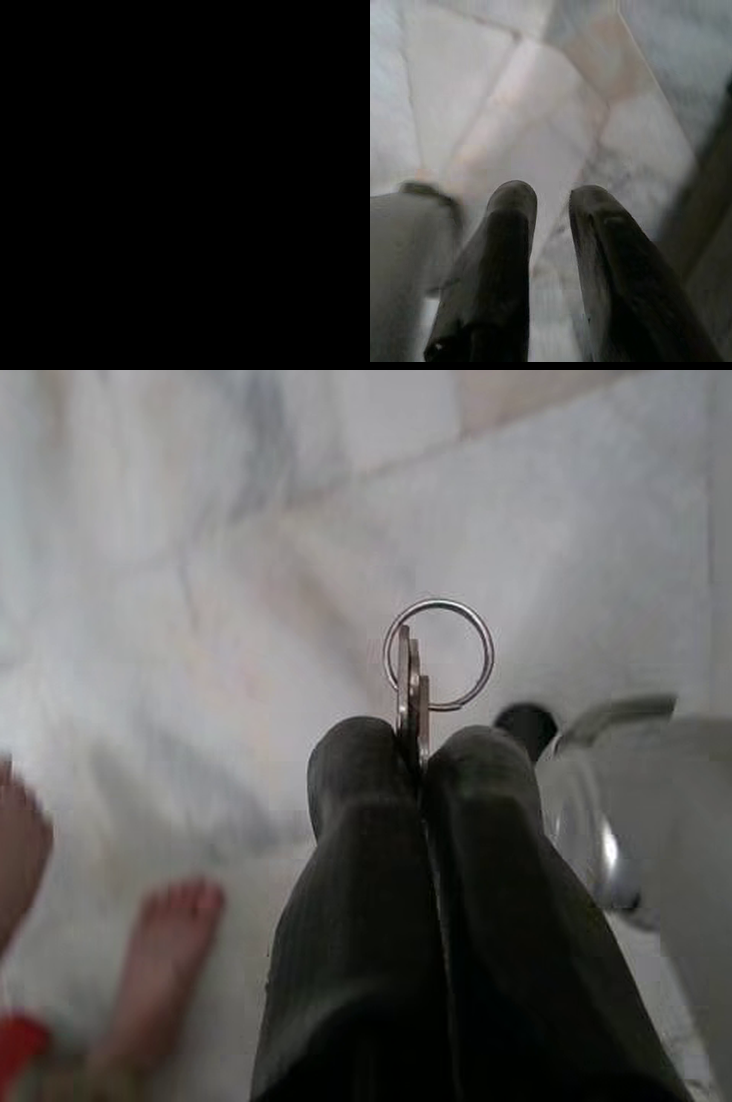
What's the distance from my viewpoint to the spot at (465, 22)?
Answer:
The camera's distance to the spot at (465, 22) comes out to 569 millimeters.
Please identify which of the spot at (690, 139) and the spot at (564, 14) is nearest the camera.
Answer:
Of the spot at (690, 139) and the spot at (564, 14), nearest the camera position is the spot at (564, 14).
How far does the camera sit from the spot at (613, 156)?
Answer:
From the viewpoint of this photo, the spot at (613, 156) is 684 millimeters away.
Measure the spot at (452, 147) to the spot at (465, 22), straight line.
Answer:
The distance from the spot at (452, 147) to the spot at (465, 22) is 240 millimeters.
What is the distance between the spot at (564, 14) and the spot at (655, 118), measured point to point?
Answer:
The spot at (564, 14) and the spot at (655, 118) sit about 294 millimeters from each other.
camera to the spot at (452, 147) distance pls
Answer:
Seen from the camera, the spot at (452, 147) lies at a depth of 596 millimeters.
